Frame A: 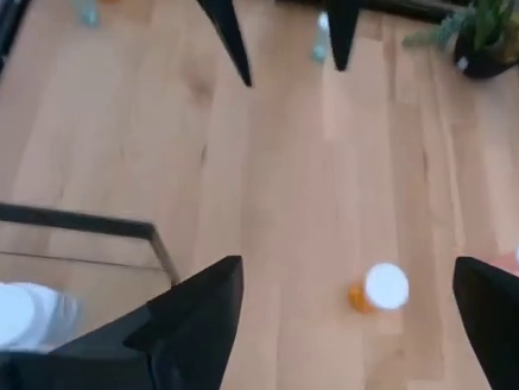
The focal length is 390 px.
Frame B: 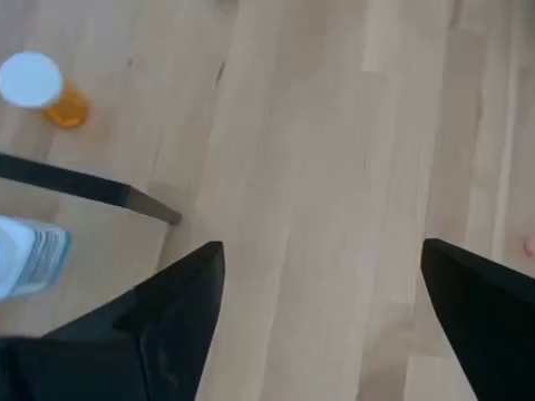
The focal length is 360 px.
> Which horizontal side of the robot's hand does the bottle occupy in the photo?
left
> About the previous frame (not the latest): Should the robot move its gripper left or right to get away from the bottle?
right
